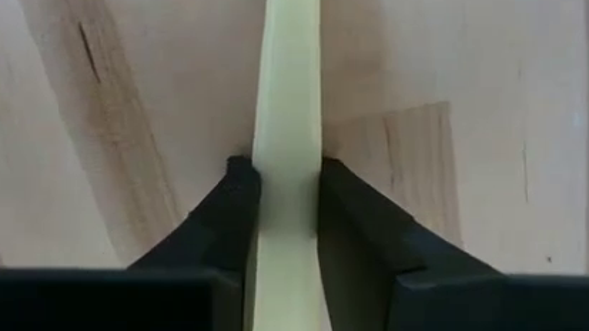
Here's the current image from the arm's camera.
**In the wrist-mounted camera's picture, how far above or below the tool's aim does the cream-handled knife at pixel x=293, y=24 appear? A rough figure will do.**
Target offset 4 cm up.

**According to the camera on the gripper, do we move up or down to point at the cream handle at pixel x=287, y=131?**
Up.

